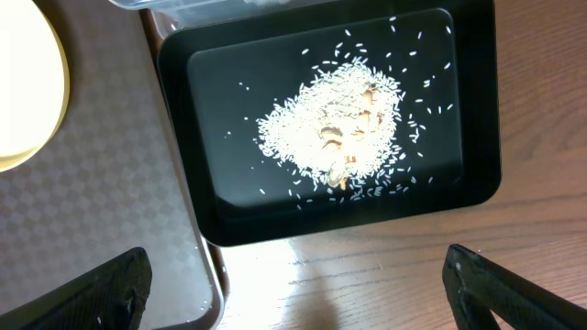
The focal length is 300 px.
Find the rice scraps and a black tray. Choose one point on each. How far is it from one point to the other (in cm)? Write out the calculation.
Rice scraps: at (335, 133), depth ≈ 28.1 cm
Black tray: at (459, 198), depth ≈ 28.6 cm
Difference across the image ≈ 13.6 cm
Depth difference = 28.6 - 28.1 = 0.5 cm
Distance = sqrt(difference across the image^2 + depth difference^2) = sqrt(13.6^2 + 0.5^2) = 13.6 cm
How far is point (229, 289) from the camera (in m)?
0.323
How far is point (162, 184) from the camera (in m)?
0.297
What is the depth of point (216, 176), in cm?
29.6
